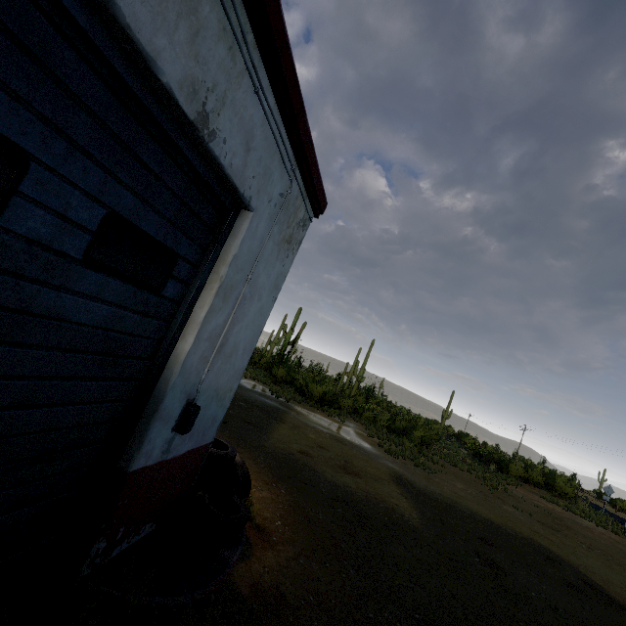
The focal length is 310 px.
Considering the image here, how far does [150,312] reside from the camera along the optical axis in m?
2.31

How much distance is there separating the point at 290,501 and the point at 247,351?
334 centimetres

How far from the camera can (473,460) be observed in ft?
99.8

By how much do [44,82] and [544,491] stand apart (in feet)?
113

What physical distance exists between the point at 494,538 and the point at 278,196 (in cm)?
1083

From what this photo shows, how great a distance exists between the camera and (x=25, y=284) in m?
1.50

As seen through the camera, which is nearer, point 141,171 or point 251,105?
point 141,171

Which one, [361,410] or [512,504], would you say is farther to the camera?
[361,410]

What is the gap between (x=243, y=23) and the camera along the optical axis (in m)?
1.93

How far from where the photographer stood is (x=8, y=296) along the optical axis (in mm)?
1447

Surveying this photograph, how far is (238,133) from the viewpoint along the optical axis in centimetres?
225

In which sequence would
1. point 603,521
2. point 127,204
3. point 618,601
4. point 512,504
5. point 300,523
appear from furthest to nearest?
point 603,521, point 512,504, point 618,601, point 300,523, point 127,204

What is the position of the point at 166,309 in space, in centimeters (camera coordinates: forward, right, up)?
(247, -115, 3)

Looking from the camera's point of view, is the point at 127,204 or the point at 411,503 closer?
the point at 127,204

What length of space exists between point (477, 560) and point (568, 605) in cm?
175

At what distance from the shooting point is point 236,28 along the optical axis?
1.90 meters

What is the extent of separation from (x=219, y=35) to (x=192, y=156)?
0.68 meters

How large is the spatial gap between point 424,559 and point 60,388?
21.1 feet

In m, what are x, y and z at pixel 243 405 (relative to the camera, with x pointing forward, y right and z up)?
(12.12, -2.71, -3.58)

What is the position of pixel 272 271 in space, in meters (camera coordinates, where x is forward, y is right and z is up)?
(3.64, -0.47, 0.48)

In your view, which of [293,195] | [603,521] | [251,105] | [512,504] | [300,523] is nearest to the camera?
[251,105]

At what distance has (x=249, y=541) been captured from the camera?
3844mm

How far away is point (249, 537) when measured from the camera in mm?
3924
